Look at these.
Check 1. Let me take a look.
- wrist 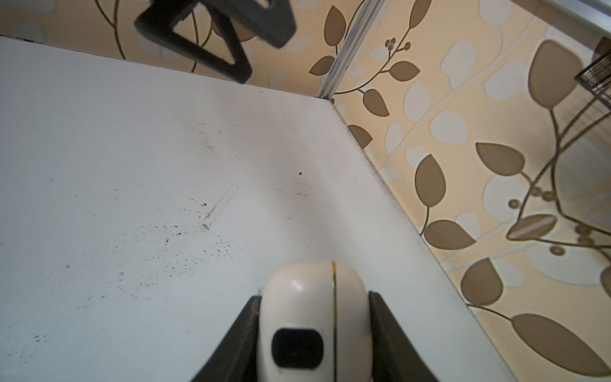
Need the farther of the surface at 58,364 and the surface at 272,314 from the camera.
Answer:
The surface at 58,364.
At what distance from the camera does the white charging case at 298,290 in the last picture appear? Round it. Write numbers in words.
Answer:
Eight centimetres.
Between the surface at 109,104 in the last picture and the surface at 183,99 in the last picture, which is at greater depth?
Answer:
The surface at 183,99 in the last picture.
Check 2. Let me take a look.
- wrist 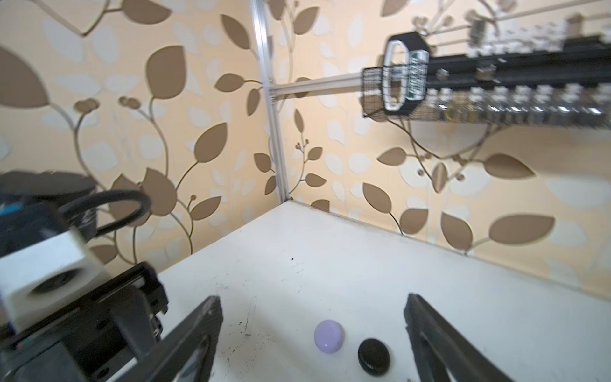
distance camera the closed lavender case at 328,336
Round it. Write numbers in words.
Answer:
Thirty-seven centimetres.
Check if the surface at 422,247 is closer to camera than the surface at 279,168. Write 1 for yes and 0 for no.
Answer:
1
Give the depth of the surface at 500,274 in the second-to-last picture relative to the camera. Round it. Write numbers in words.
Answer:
Forty-two centimetres.
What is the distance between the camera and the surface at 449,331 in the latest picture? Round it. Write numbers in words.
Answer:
Eight centimetres.
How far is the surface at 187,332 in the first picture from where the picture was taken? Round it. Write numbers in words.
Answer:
Twenty-two centimetres.
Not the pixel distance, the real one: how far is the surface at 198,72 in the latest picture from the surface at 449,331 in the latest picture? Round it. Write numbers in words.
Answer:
Seventy-eight centimetres.
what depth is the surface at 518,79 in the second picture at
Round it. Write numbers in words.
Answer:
Twenty-nine centimetres.
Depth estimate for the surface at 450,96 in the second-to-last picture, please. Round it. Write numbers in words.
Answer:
Forty-seven centimetres.
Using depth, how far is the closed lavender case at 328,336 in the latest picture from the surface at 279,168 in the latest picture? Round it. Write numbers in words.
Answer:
Sixty-six centimetres.
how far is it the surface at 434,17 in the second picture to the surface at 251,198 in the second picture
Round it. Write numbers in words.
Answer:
Seventy-five centimetres.
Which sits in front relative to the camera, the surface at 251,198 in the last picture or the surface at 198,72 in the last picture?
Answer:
The surface at 198,72 in the last picture.
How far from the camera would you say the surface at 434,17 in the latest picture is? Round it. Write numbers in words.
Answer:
Forty-six centimetres.
